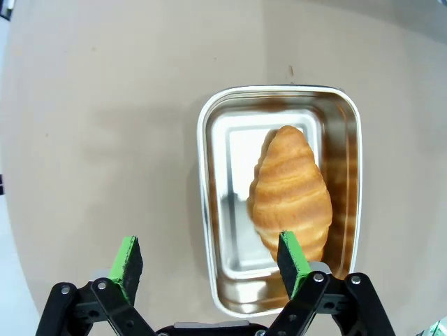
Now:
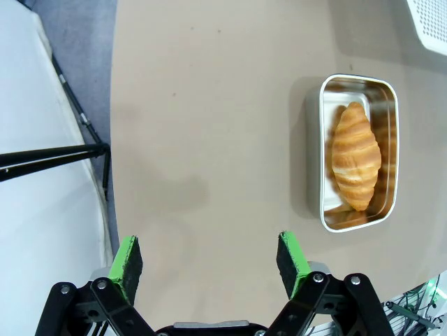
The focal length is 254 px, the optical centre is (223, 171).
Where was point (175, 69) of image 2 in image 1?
[49, 105]
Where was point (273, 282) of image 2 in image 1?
out of view
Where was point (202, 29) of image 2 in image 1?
[76, 50]
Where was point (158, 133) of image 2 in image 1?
[38, 180]
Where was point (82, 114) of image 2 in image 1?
hidden
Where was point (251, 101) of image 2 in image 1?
[131, 136]
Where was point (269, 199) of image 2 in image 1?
[166, 261]
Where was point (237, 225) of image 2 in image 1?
hidden
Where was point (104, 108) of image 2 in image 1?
hidden
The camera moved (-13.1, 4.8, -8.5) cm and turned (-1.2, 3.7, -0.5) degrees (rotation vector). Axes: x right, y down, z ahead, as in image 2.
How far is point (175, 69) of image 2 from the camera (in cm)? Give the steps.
In image 1: (49, 105)
Lens distortion: too large to triangulate
Depth by eye ≈ 27.8 cm
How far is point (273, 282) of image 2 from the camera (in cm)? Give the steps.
In image 1: out of view, so can't triangulate
Depth by eye ≈ 34.2 cm
